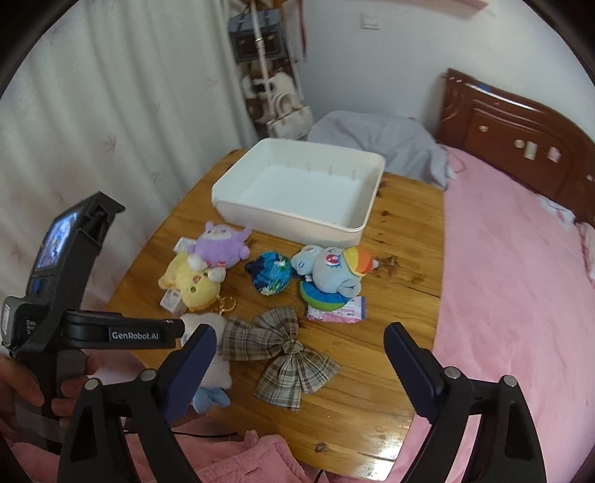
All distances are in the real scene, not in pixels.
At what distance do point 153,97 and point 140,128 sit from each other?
9.0 centimetres

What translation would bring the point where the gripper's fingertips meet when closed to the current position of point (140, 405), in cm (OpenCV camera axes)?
(-5.4, 1.2, -8.0)

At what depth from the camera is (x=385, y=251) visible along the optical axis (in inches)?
15.92

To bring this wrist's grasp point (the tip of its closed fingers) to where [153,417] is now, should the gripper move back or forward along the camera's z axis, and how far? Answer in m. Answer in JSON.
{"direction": "back", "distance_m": 0.083}

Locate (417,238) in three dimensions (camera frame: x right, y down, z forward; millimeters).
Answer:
(230, -39, 415)

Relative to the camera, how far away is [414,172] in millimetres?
664

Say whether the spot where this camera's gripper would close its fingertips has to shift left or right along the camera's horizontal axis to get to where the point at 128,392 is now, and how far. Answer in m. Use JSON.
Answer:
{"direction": "left", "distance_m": 0.063}

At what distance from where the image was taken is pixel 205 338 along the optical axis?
0.095 m

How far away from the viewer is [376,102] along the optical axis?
865 mm

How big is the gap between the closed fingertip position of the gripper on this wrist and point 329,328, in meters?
0.223

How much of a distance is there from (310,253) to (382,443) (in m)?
0.315

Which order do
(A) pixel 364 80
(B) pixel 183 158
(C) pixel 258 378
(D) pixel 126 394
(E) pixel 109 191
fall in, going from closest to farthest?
(D) pixel 126 394 → (C) pixel 258 378 → (E) pixel 109 191 → (B) pixel 183 158 → (A) pixel 364 80

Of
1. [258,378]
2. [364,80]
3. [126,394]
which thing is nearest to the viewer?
[126,394]

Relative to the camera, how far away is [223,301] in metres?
0.381

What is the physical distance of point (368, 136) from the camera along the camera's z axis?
29.33 inches

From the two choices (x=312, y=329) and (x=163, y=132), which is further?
(x=163, y=132)

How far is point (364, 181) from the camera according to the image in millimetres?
493

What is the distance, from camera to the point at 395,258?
39.5cm

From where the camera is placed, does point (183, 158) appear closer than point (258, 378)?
No

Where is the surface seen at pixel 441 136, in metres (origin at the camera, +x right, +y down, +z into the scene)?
(0.653, -0.568, 0.819)

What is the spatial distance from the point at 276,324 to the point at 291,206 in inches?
10.25

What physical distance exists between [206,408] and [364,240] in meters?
0.399

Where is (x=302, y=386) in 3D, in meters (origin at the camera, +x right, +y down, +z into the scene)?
(0.000, 0.182, 0.288)

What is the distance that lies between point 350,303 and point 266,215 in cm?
20.8

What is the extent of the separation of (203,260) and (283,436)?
308mm

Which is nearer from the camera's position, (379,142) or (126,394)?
(126,394)

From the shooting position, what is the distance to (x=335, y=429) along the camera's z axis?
0.818 ft
